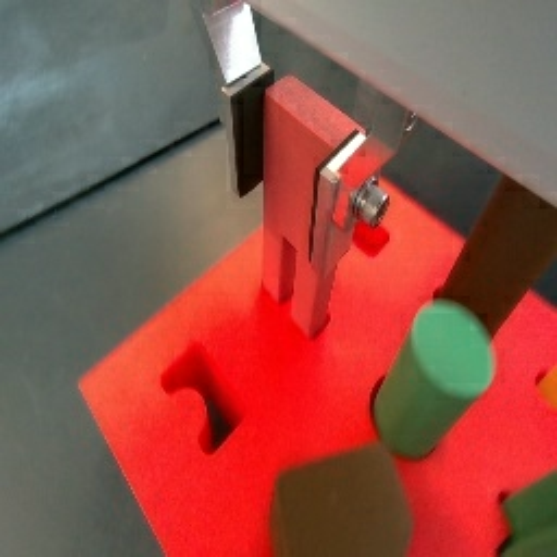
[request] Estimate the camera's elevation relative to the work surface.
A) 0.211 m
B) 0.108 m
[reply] A)
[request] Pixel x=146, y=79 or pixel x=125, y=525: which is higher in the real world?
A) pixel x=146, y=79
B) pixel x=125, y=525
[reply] A)
